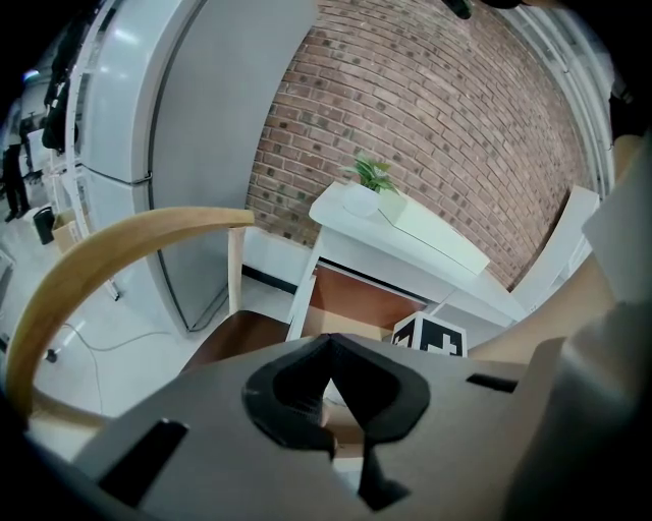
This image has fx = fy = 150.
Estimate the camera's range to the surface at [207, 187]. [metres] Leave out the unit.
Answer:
0.405
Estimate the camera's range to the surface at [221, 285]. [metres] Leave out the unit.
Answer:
0.761
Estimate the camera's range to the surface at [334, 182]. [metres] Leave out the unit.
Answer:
0.633
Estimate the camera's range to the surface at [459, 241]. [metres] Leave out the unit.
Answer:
0.294
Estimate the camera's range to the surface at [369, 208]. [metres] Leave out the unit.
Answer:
0.216
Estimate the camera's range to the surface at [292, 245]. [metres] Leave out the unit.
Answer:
0.864
